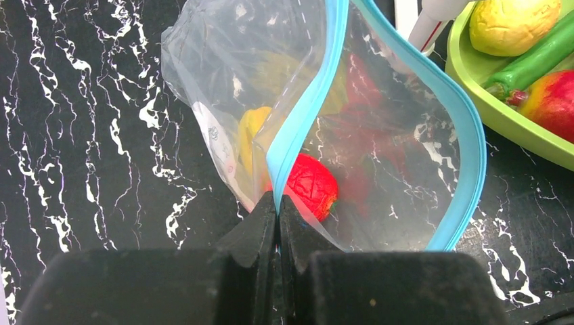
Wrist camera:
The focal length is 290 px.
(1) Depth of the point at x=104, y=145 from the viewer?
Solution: 15.5 inches
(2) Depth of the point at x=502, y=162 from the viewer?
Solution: 12.6 inches
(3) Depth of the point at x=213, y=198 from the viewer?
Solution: 14.2 inches
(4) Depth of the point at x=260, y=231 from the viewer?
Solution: 3.7 inches
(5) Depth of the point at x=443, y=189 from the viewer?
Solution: 12.8 inches
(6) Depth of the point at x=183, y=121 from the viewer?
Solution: 15.1 inches
